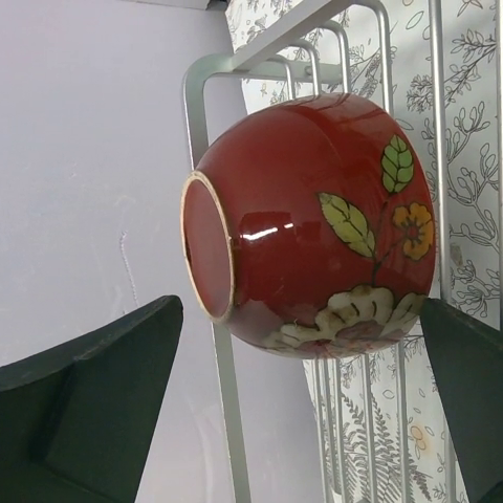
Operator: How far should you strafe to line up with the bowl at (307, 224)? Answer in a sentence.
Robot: Centering the tool tip on the bowl at (307, 224) calls for a sideways translation of 0.2 cm to the right.
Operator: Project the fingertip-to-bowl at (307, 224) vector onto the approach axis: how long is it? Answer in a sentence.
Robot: The fingertips would draw level with the bowl at (307, 224) after a forward move of 0.7 cm.
